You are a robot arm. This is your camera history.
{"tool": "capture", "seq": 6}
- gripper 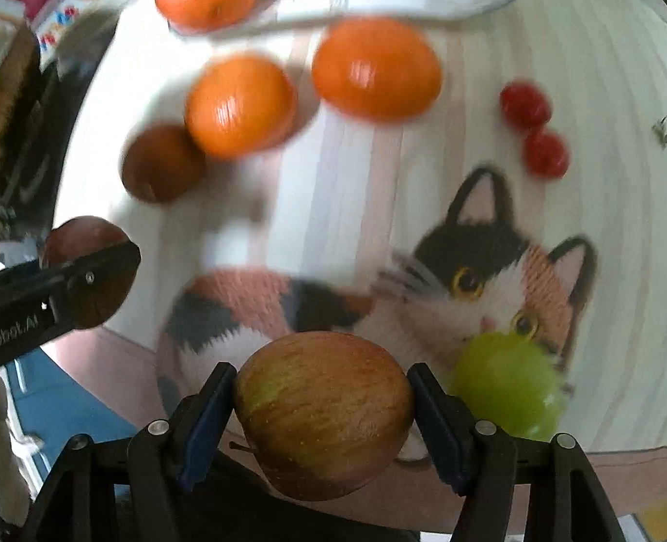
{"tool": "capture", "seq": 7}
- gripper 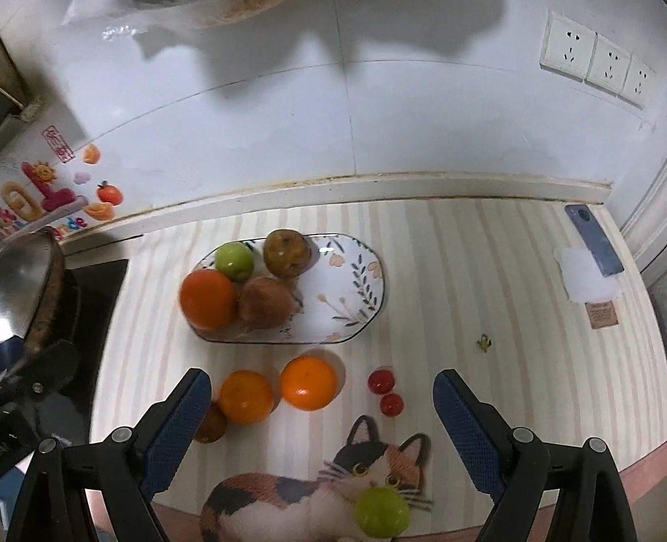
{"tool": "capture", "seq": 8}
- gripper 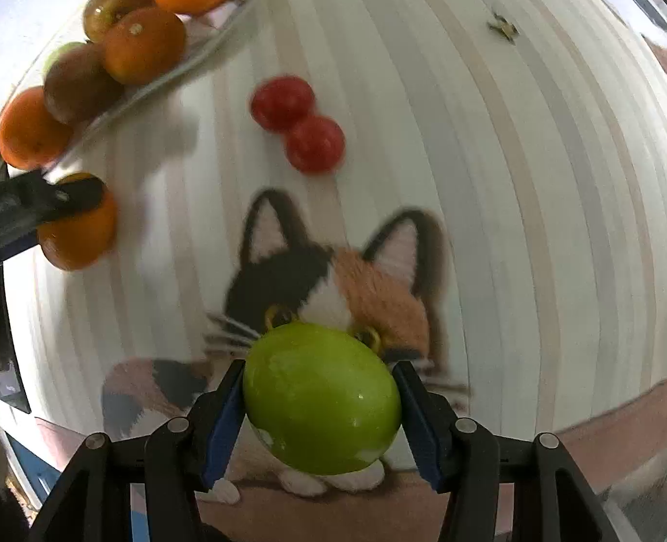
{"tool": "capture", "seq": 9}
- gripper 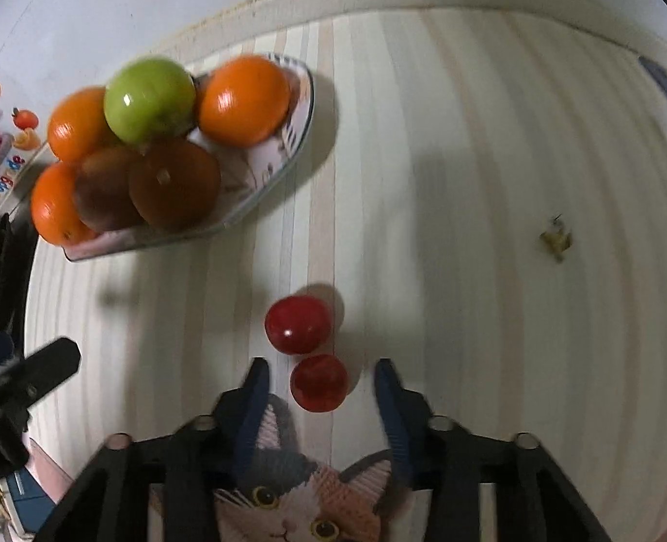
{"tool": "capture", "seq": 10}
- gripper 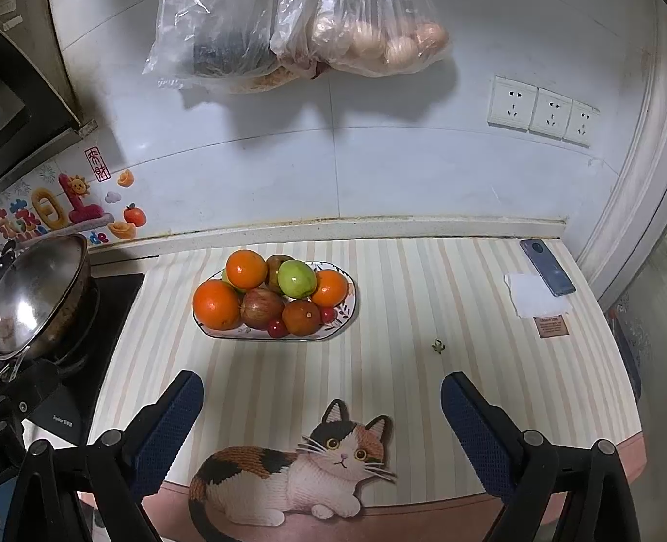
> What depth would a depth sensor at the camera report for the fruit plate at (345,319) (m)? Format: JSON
{"value_m": 0.441}
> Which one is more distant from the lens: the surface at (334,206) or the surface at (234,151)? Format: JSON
{"value": "surface at (334,206)"}
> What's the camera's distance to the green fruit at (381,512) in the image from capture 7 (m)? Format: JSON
{"value_m": 0.215}
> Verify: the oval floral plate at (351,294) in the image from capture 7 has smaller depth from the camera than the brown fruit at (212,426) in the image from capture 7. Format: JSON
{"value": false}
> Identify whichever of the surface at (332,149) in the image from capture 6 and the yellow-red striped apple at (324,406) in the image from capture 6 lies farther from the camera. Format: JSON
{"value": "surface at (332,149) in the image from capture 6"}
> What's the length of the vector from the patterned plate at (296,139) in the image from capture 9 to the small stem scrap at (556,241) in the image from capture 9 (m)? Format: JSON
{"value_m": 0.146}
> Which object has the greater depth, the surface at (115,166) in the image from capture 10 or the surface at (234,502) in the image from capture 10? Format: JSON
{"value": "surface at (115,166) in the image from capture 10"}
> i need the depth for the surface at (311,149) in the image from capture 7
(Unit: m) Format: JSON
{"value_m": 0.404}
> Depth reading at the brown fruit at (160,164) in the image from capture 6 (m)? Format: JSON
{"value_m": 0.142}
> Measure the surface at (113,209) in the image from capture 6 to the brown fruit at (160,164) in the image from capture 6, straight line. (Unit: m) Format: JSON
{"value_m": 0.123}
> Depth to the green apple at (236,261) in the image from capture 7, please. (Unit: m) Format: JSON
{"value_m": 0.376}
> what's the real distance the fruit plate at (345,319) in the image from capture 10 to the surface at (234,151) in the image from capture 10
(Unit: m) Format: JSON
{"value_m": 0.333}
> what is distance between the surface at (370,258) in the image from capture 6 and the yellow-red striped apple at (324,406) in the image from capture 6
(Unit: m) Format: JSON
{"value_m": 0.090}
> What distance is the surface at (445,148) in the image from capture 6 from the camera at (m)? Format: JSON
{"value_m": 0.144}
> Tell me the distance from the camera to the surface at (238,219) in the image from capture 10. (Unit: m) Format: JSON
{"value_m": 0.573}
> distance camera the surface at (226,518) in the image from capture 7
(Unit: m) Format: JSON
{"value_m": 0.246}
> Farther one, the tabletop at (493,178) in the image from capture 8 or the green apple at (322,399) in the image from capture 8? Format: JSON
{"value": "tabletop"}
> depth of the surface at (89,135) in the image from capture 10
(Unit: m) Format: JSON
{"value_m": 0.384}
